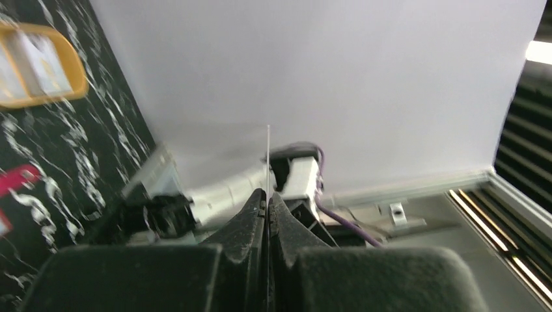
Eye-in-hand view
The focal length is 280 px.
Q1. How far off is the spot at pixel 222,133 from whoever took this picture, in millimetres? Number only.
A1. 787

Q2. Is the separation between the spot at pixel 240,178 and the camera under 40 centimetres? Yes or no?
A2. no

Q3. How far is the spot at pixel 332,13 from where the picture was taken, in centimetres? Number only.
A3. 62.4

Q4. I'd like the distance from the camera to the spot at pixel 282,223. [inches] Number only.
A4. 3.6

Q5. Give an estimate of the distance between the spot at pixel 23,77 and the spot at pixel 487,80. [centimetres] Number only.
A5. 94.9

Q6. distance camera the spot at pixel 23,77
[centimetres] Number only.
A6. 40.3

